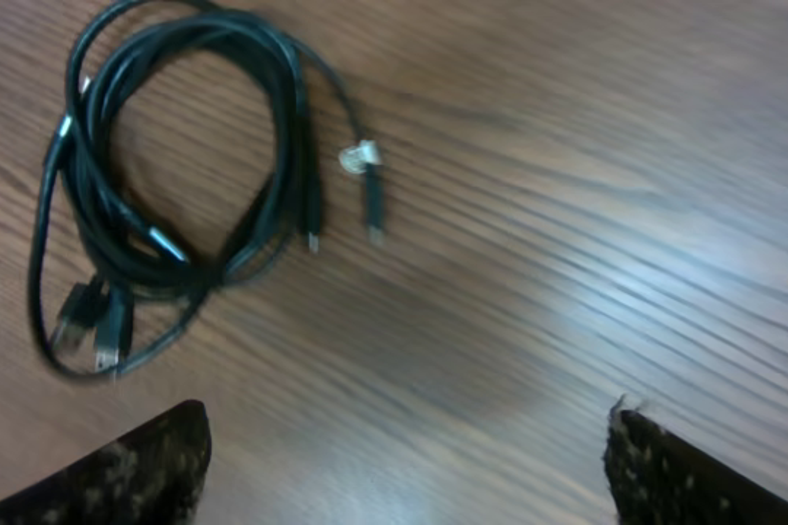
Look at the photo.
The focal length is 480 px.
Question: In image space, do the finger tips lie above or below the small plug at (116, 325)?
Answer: The finger tips appear below the small plug at (116, 325) in the image.

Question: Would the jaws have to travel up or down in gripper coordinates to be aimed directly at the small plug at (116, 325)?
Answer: Go down.

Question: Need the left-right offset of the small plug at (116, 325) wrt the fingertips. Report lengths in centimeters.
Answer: About 14.3 cm to the left.

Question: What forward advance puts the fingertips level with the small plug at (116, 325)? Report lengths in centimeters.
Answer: 11.8 cm forward.

